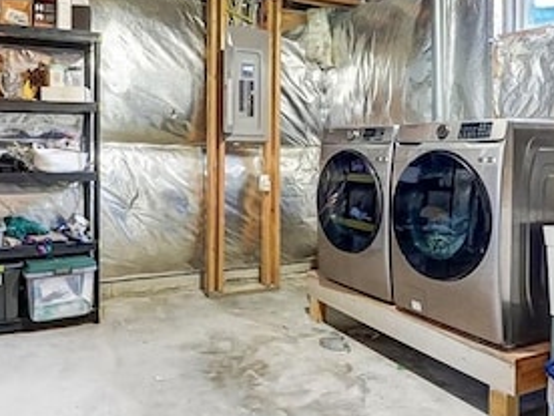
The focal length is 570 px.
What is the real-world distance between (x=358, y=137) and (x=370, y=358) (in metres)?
1.14

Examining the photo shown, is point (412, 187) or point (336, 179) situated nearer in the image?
point (412, 187)

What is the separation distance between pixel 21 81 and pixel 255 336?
2.21m

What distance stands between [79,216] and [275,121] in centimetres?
154

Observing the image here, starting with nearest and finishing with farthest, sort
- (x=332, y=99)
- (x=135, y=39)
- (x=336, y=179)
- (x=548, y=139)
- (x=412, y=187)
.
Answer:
(x=548, y=139), (x=412, y=187), (x=336, y=179), (x=135, y=39), (x=332, y=99)

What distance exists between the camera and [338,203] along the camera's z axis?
3.25 metres

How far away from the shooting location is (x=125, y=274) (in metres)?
4.21

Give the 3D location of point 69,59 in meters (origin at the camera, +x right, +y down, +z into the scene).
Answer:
(-1.43, -1.04, 3.84)

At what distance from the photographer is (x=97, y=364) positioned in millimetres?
2918

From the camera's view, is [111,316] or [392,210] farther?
[111,316]

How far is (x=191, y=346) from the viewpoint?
3150 millimetres

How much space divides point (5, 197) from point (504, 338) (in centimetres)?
310

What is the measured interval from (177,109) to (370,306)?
2.16m

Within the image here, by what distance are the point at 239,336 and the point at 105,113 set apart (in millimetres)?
1870

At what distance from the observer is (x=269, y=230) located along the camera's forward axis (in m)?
4.40

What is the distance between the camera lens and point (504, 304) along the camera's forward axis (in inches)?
88.1

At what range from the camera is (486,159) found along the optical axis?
87.4 inches

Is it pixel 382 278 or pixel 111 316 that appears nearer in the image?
pixel 382 278

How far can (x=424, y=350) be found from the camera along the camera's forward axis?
2.59m

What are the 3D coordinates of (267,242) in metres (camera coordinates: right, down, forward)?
(-0.06, 0.24, 4.39)

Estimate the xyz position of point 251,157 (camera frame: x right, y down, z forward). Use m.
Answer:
(-0.20, -0.42, 4.52)

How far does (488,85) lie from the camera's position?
3203 mm

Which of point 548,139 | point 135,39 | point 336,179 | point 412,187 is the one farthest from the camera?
point 135,39
